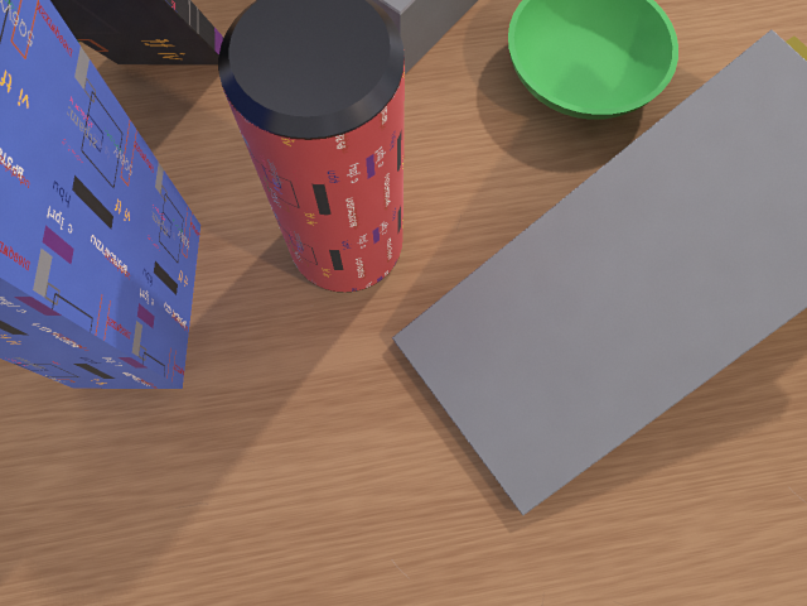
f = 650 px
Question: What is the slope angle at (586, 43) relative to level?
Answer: 0°

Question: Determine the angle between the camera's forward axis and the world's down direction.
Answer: 19°

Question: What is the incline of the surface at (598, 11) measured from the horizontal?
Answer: 45°

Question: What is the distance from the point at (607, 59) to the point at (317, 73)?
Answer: 8.4 inches

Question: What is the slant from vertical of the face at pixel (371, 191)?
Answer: 0°

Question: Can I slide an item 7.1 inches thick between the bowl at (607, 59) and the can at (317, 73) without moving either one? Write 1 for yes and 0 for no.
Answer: 0

